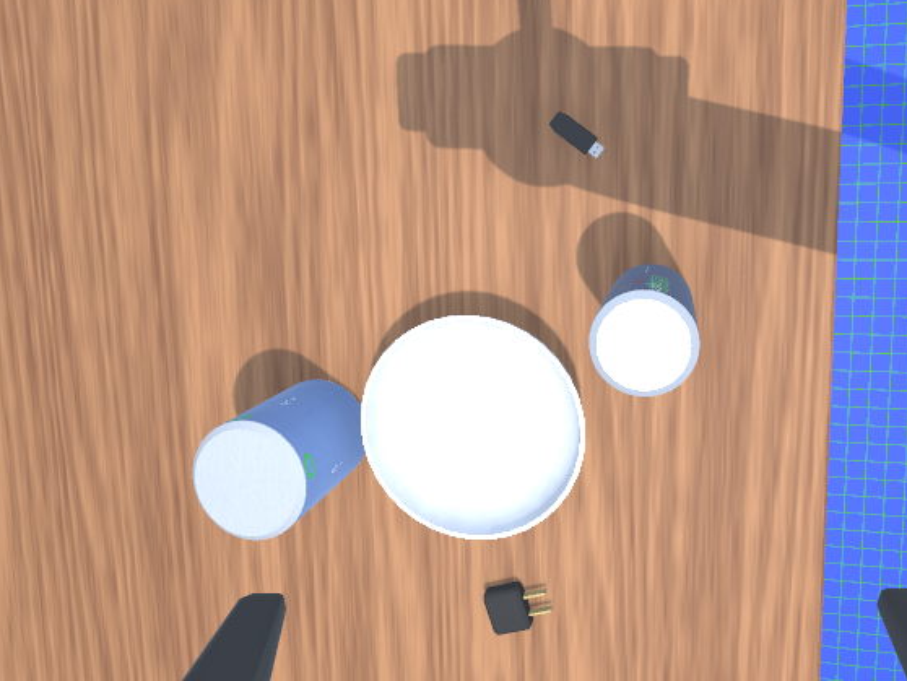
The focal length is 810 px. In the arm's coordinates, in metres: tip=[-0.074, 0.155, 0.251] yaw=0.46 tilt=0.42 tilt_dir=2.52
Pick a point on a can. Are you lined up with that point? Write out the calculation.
Can: at (646, 332)
Spot straight below the gripper: (644, 307)
Offset right in the picture ≈ 0.001 m
Offset up in the picture ≈ -0.012 m
Picture right, in the arm's axes = (cos(yaw), sin(yaw)) = (cos(0.46), sin(0.46)) = (0.896, 0.444)
Picture up, in the arm's axes = (-sin(yaw), cos(yaw)) = (-0.444, 0.896)
Move = offset right × picture right + offset up × picture up = 0.001 × (0.896, 0.444) + (-0.012) × (-0.444, 0.896) = (0.006, -0.010) m
New position = tip + move = (-0.074, 0.155) + (0.006, -0.010) = (-0.068, 0.145) m
Length of the move = √(0.006² + (-0.010)²) = 0.012 m
Lined up (within 0.02 m)? 0.012 < 0.02, so yes
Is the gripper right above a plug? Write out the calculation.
Plug: at (576, 134)
Spot straight below the gripper: (644, 307)
Offset right in the picture ≈ -0.047 m
Offset up in the picture ≈ 0.090 m
Picture right, in the arm's axes = (cos(yaw), sin(yaw)) = (cos(0.46), sin(0.46)) = (0.896, 0.444)
Picture up, in the arm's axes = (-sin(yaw), cos(yaw)) = (-0.444, 0.896)
Move = offset right × picture right + offset up × picture up = -0.047 × (0.896, 0.444) + 0.090 × (-0.444, 0.896) = (-0.082, 0.060) m
New position = tip + move = (-0.074, 0.155) + (-0.082, 0.060) = (-0.156, 0.215) m
Length of the move = √((-0.082)² + 0.060²) = 0.102 m
Lined up (within 0.02 m)? 0.102 ≥ 0.02, so no
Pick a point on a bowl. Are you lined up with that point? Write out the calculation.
Bowl: at (473, 426)
Spot straight below the gripper: (644, 307)
Offset right in the picture ≈ -0.118 m
Offset up in the picture ≈ -0.105 m
Picture right, in the arm's axes = (cos(yaw), sin(yaw)) = (cos(0.46), sin(0.46)) = (0.896, 0.444)
Picture up, in the arm's axes = (-sin(yaw), cos(yaw)) = (-0.444, 0.896)
Move = offset right × picture right + offset up × picture up = -0.118 × (0.896, 0.444) + (-0.105) × (-0.444, 0.896) = (-0.059, -0.146) m
New position = tip + move = (-0.074, 0.155) + (-0.059, -0.146) = (-0.133, 0.009) m
Length of the move = √((-0.059)² + (-0.146)²) = 0.157 m
Lined up (within 0.02 m)? 0.157 ≥ 0.02, so no
